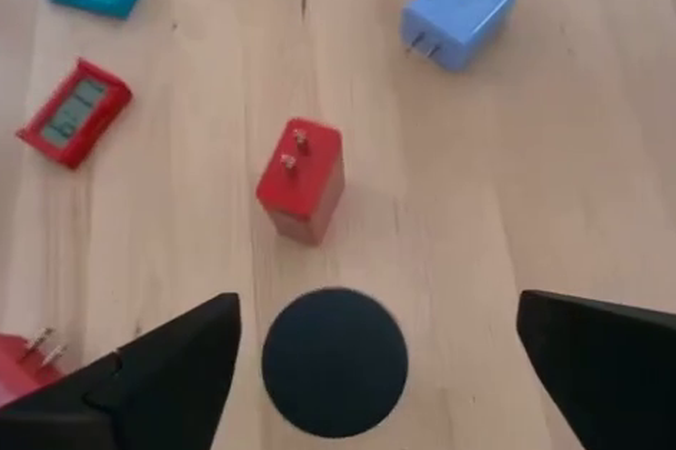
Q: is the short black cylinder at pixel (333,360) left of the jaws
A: Yes.
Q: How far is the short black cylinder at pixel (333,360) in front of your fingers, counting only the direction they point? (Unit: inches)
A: 1.0 in.
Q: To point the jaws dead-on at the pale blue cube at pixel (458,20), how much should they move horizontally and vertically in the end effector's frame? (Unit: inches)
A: Right 2.2 in, up 3.1 in.
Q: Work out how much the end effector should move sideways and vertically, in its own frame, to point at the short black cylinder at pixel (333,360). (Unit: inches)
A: Left 0.5 in, down 1.2 in.
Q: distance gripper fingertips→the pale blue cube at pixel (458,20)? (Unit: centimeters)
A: 22.3 cm.
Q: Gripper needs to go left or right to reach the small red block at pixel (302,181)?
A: Left.
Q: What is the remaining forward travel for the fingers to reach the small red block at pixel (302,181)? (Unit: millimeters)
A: 114 mm.
